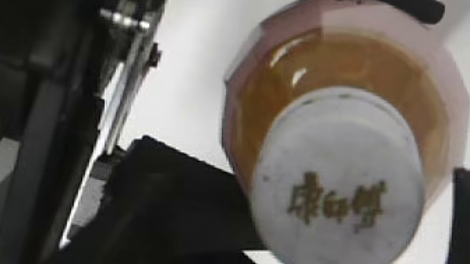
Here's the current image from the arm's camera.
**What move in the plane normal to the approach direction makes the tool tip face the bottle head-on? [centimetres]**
0.5 to the right / 2.5 up

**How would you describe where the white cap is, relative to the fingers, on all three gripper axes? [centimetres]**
0.3 to the right / 1.7 up / 1.2 back

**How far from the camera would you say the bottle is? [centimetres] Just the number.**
10.9

